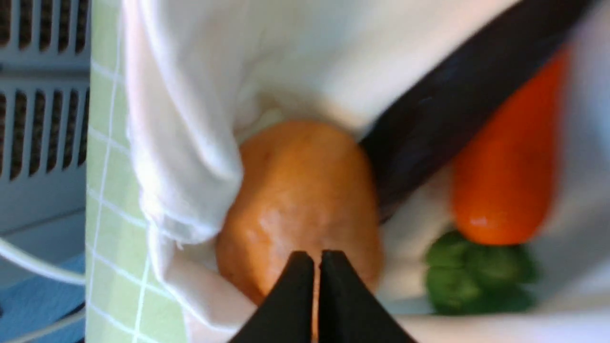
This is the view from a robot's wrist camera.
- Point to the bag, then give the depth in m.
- column 190, row 95, 0.158 m
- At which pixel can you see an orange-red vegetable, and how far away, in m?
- column 505, row 181, 0.162 m
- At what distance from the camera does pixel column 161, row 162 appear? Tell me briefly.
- Seen from the camera, pixel column 161, row 162 lies at a depth of 0.161 m.
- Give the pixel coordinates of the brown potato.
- column 300, row 190
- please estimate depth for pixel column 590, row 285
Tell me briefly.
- Pixel column 590, row 285 has a depth from the camera of 0.183 m.
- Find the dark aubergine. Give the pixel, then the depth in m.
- column 452, row 105, 0.159 m
